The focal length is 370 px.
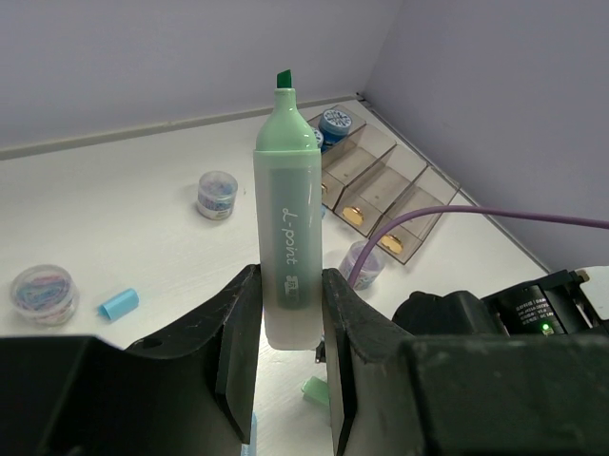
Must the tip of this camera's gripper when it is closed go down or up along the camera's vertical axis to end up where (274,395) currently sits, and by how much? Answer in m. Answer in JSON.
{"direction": "down", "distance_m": 0.177}

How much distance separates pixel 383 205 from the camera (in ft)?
2.36

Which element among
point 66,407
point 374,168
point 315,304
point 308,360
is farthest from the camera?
point 374,168

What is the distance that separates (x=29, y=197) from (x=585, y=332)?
0.66 m

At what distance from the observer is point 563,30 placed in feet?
2.09

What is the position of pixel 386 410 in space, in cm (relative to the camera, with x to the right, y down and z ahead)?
(0.9, 2.0, 4.1)

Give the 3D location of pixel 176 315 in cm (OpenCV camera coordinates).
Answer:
(-16.5, 10.4, 46.9)

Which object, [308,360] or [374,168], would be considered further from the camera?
[374,168]

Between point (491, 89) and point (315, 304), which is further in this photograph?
point (491, 89)

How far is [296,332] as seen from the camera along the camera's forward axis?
14.6 cm

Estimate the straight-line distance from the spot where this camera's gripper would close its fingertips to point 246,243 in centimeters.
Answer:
43.2

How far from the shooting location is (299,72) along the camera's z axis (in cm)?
82.9

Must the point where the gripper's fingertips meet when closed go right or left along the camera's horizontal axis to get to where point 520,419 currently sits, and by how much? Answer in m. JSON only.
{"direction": "right", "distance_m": 0.023}

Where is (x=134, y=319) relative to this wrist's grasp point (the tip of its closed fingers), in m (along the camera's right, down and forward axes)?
(-0.205, 0.089, 0.302)

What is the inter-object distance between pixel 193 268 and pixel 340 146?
387 millimetres

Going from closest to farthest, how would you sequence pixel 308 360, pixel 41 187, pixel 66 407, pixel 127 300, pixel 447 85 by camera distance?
1. pixel 66 407
2. pixel 127 300
3. pixel 308 360
4. pixel 41 187
5. pixel 447 85

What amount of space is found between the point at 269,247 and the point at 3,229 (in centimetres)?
51.0

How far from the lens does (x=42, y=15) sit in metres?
0.49

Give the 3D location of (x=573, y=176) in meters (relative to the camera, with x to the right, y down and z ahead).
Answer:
(0.499, -0.108, 0.690)

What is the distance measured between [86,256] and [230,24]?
459 mm

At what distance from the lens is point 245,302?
106 mm

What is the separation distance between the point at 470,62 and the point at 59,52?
74.7cm

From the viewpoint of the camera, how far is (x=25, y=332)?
0.41 meters

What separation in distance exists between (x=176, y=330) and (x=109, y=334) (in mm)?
414

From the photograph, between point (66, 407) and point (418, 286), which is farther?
point (418, 286)

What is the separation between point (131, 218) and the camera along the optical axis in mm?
543

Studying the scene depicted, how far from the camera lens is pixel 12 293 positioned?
1.256 feet
